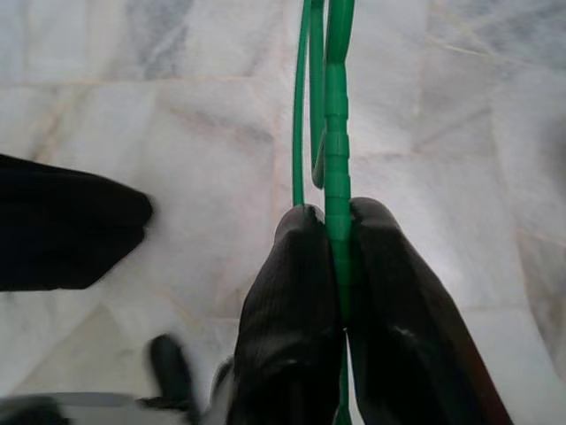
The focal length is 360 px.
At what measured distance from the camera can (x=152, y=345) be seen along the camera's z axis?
560mm

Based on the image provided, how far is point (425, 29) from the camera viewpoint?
2.090 ft

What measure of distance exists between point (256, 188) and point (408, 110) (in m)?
0.300

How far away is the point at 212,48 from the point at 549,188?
649 mm

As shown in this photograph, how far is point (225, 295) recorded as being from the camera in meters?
0.635

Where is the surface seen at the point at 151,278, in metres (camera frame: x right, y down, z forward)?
(-0.245, 0.129, 0.665)

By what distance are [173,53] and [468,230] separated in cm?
64.2

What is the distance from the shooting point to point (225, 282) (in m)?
0.637

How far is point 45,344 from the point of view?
2.253 feet

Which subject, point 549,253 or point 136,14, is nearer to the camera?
point 549,253

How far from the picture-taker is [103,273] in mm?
620

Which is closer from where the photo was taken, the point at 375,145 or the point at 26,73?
the point at 375,145

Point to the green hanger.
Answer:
(329, 106)

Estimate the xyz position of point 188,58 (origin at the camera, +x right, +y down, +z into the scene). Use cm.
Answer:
(-18.7, -29.6, 70.4)

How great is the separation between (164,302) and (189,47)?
1.620ft

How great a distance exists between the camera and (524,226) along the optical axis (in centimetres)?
58.8

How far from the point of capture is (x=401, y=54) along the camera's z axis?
63.8 centimetres

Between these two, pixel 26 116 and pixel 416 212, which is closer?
pixel 416 212
